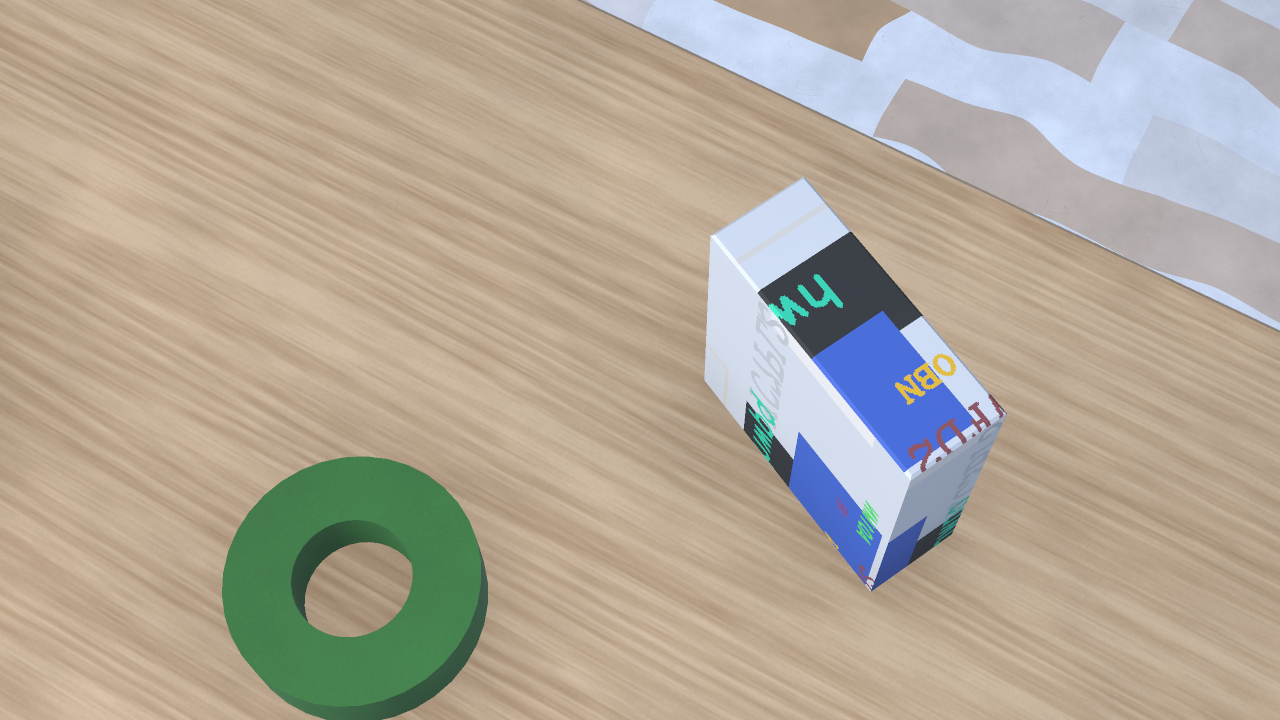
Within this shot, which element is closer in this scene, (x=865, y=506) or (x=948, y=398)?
(x=948, y=398)

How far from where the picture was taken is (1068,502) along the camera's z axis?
49.1cm

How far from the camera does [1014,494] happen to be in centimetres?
49.2

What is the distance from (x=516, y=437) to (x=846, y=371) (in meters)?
0.125

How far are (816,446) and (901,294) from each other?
51mm

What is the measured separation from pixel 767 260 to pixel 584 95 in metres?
0.145

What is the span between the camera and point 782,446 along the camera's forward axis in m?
0.475

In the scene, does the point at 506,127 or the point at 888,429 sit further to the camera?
the point at 506,127

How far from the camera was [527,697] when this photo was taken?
1.546 ft

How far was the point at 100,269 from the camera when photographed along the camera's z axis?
1.724 ft

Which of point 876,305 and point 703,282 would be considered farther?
point 703,282

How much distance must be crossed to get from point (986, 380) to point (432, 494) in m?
0.161

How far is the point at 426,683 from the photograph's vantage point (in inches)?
18.03

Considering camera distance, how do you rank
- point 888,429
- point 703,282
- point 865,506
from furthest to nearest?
1. point 703,282
2. point 865,506
3. point 888,429

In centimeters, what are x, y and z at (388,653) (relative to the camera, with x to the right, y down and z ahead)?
(-6.5, 7.6, 45.7)

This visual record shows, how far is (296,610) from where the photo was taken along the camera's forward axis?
462 mm

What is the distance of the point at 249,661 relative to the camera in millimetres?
457

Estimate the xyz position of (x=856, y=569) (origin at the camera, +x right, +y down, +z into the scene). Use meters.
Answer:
(0.059, 0.057, 0.480)

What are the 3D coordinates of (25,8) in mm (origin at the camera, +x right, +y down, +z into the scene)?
(-196, -112, 564)

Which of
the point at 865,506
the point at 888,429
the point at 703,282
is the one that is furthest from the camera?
the point at 703,282

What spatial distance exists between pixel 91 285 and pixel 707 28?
2.667 ft

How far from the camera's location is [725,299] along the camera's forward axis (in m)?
0.445

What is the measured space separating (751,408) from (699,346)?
38mm
